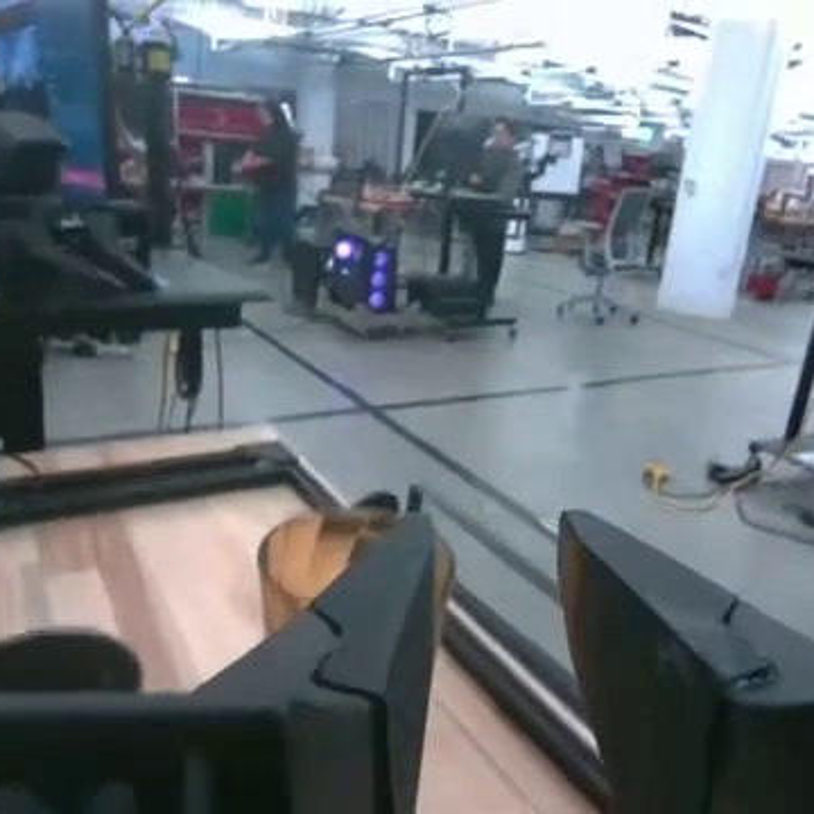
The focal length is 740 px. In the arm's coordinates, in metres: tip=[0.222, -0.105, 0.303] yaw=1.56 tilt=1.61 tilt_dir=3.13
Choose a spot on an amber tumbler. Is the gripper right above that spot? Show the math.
Amber tumbler: pixel (310, 550)
Spot straight below the gripper: below the image
Gap right in the image ~ -0.045 m
Gap up in the image ~ 0.225 m
Image right, in the arm's axes = (cos(yaw), sin(yaw)) = (cos(1.56), sin(1.56)) = (0.011, 1.000)
Image up, in the arm's axes = (-sin(yaw), cos(yaw)) = (-1.000, 0.011)
Move = gap right * image right + gap up * image up = -0.045 * (0.011, 1.000) + 0.225 * (-1.000, 0.011) = (-0.225, -0.043) m
Goal = tip + move = (0.222, -0.105) + (-0.225, -0.043) = (-0.003, -0.148) m
Length of the move = sqrt((-0.225)**2 + (-0.043)**2) = 0.229 m
Lined up (within 0.02 m)? 0.229 >= 0.02, so no
